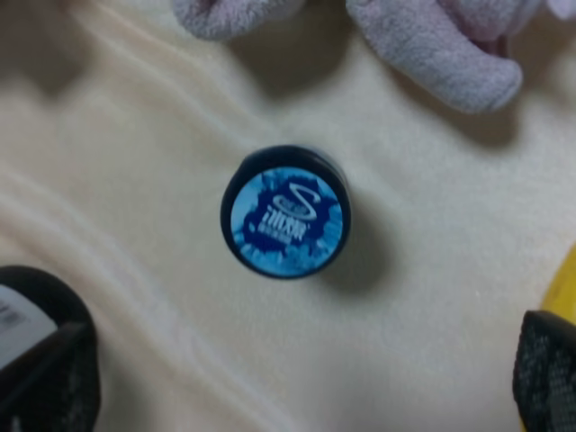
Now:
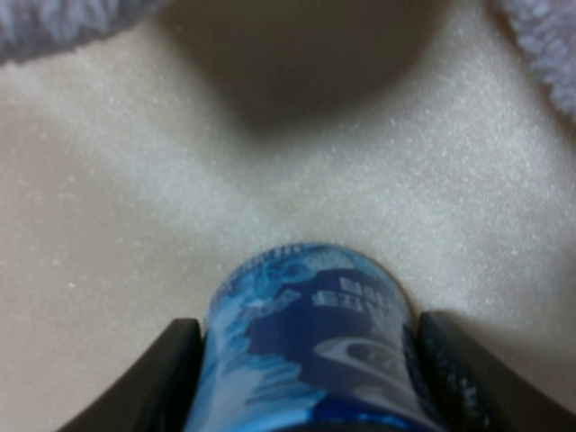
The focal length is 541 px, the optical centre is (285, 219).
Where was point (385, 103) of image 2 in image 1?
[330, 80]
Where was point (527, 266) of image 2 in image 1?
[396, 151]
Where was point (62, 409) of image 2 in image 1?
[172, 249]
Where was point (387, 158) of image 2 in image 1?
[332, 104]
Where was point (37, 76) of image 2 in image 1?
[176, 75]
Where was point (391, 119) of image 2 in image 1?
[333, 87]
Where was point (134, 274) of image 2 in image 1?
[215, 169]
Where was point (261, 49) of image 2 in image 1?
[276, 59]
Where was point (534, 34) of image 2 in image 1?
[368, 32]
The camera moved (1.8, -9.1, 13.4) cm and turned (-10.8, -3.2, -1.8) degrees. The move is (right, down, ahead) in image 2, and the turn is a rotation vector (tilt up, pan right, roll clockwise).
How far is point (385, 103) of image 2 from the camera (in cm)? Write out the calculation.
In image 1: (330, 80)
Lens distortion: small
Corrected for the turn = (330, 80) rotated by (10.8, 3.2, 1.8) degrees = (371, -35)
Parallax in y = -35 − 103 = -138 px
Pixels from centre = -35 − 219 = -254 px
Depth = (focal length × move down − pixels from centre × move ahead) / parallax = (541 × (-9.1) − (-254) × 13.4) / (-138) = (-4923.1 − (-3403.6)) / (-138) = -1519.5 / (-138) = 11.0 cm
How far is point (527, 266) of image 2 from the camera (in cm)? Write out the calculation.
In image 1: (396, 151)
Lens distortion: small
Corrected for the turn = (396, 151) rotated by (10.8, 3.2, 1.8) degrees = (437, 46)
Parallax in y = 46 − 266 = -220 px
Pixels from centre = 46 − 219 = -173 px
Depth = (focal length × move down − pixels from centre × move ahead) / parallax = (541 × (-9.1) − (-173) × 13.4) / (-220) = (-4923.1 − (-2318.2)) / (-220) = -2604.9 / (-220) = 11.8 cm
